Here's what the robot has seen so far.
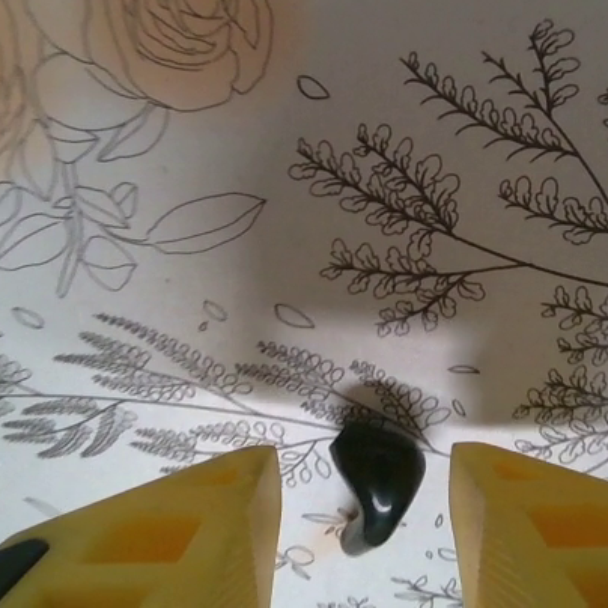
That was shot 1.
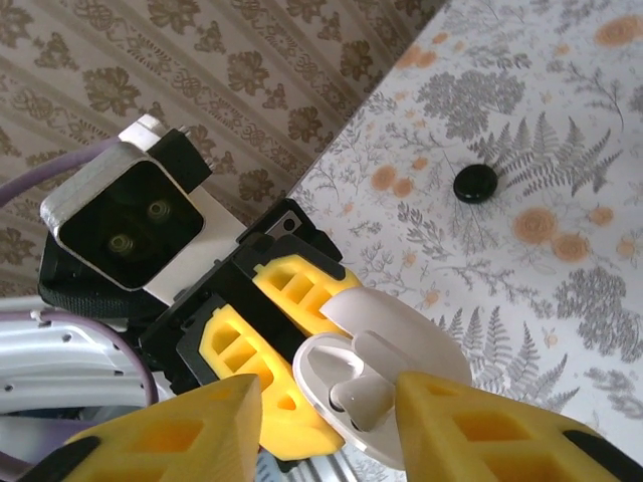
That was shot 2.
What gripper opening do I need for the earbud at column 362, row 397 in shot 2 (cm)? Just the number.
1.3
